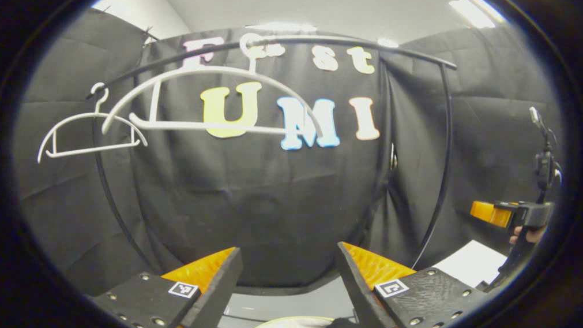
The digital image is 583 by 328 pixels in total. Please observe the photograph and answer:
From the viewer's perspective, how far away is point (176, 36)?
30.31 inches

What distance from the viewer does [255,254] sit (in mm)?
899

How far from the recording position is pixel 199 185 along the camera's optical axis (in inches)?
32.31

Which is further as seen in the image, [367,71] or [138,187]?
[367,71]

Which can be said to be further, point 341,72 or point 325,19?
point 325,19

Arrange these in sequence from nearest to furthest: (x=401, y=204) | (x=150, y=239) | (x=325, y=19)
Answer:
(x=150, y=239) < (x=401, y=204) < (x=325, y=19)

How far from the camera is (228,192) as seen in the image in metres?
0.842

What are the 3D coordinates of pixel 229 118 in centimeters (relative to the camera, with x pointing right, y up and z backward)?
(-31.8, 26.1, -87.6)

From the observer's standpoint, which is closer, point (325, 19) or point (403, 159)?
point (403, 159)

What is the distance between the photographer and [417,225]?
0.849 meters

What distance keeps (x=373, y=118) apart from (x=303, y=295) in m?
1.427

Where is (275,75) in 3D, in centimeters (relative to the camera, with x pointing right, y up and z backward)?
(-8.4, 55.1, -90.9)

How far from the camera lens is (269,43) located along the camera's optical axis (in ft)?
0.775

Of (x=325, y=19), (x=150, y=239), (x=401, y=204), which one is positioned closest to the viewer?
(x=150, y=239)

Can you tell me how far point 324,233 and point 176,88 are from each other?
1254mm

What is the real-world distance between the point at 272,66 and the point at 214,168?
27.93 inches

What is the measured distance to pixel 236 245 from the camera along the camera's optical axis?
34.39 inches

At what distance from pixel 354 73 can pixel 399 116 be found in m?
0.428

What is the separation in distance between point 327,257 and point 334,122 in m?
0.927

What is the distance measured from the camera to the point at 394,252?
944 mm

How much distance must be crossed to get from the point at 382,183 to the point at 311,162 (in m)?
0.547

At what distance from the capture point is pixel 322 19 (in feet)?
6.499

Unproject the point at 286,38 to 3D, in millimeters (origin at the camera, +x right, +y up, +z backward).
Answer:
(-7, 230, -233)
